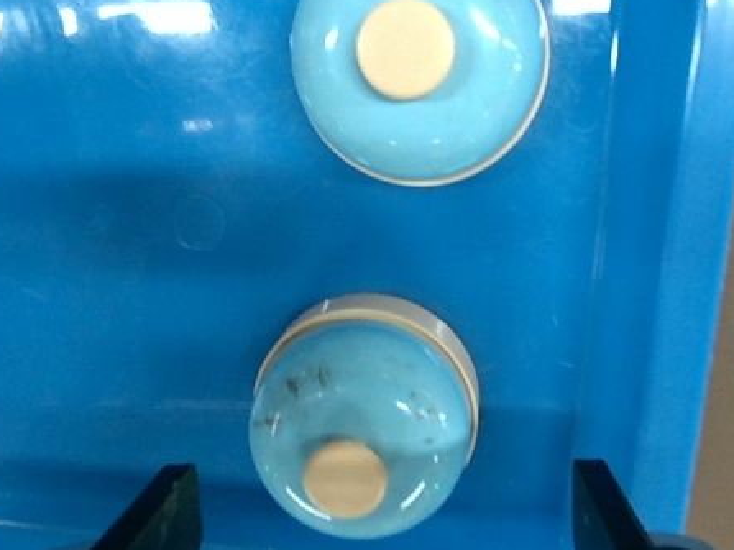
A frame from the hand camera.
The point at 174,183 lies at roughly 185 mm from the camera.
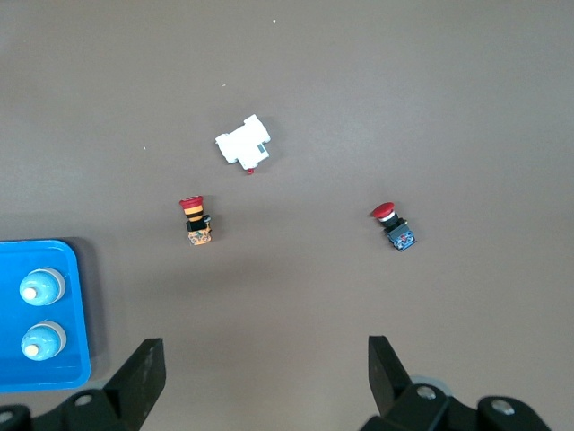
The point at 39,374 lies at roughly 608 mm from the camera.
